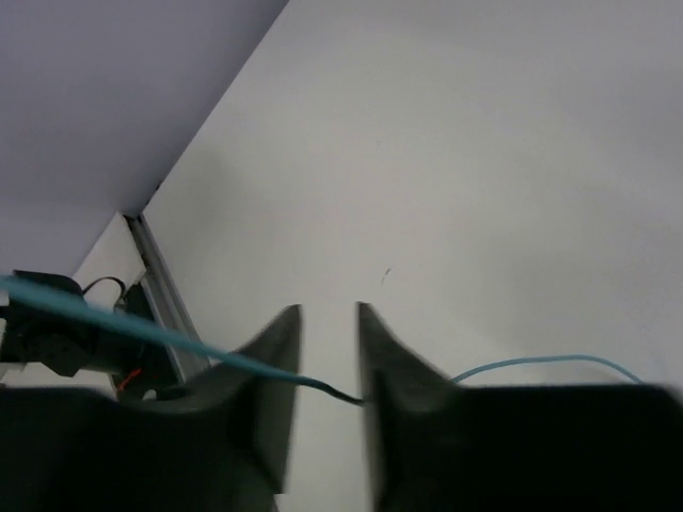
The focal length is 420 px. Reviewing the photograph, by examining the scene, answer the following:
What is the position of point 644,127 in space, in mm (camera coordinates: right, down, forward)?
(180, -79, 250)

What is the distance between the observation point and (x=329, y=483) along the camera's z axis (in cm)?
29.6

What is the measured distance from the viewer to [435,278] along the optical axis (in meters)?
0.301

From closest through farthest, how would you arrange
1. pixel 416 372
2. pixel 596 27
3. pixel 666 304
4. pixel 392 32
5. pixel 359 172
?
pixel 416 372 < pixel 666 304 < pixel 596 27 < pixel 359 172 < pixel 392 32

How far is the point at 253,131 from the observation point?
0.524 m

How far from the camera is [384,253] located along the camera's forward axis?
33.6cm

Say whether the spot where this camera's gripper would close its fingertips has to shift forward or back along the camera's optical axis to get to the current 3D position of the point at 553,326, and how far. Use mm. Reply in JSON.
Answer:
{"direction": "forward", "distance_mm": 94}

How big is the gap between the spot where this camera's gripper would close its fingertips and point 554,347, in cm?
15.8

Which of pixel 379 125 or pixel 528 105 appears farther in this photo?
pixel 379 125

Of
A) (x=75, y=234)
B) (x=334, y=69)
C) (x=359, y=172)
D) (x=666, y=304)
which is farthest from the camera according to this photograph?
(x=75, y=234)

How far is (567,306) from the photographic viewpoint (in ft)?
0.796

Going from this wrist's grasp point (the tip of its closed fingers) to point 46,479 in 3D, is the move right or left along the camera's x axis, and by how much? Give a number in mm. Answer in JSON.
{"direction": "left", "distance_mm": 16}

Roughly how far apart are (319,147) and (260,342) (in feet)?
1.161

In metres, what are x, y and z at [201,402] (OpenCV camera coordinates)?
(-0.022, 0.023, 0.066)

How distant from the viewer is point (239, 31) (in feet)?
2.108

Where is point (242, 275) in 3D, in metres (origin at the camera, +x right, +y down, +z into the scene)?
(-0.105, 0.017, 0.438)

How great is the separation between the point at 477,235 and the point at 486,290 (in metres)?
0.041

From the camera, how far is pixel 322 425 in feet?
1.037

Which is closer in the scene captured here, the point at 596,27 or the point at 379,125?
the point at 596,27

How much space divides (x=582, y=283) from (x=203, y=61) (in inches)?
24.33

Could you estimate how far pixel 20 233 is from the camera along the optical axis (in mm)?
636

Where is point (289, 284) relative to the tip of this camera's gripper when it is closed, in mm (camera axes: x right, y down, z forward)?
(-44, 4, 242)

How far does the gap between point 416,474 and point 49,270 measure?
0.811 meters

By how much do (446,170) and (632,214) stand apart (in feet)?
0.428

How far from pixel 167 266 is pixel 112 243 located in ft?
0.587

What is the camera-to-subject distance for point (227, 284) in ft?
1.472

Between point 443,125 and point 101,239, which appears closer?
point 443,125
